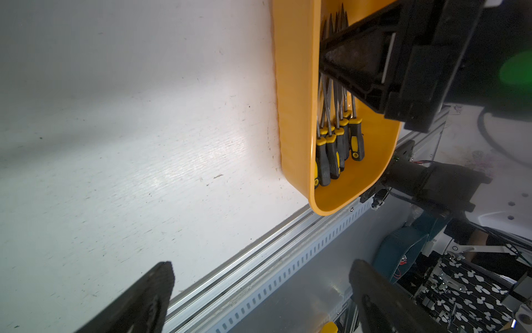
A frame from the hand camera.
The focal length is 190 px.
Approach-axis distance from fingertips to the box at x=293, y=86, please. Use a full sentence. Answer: Along the gripper's pointing direction, the box at x=293, y=86 lies ahead of the fingertips by 0.113 m.
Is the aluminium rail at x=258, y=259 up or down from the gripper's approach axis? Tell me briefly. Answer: It's down in the gripper's frame.
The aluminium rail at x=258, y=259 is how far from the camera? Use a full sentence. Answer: Seen from the camera, the aluminium rail at x=258, y=259 lies at a depth of 0.284 m.
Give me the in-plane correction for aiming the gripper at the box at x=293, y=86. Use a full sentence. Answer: The lateral and vertical move bringing the gripper in line with the box at x=293, y=86 is 0.027 m right and 0.071 m up.
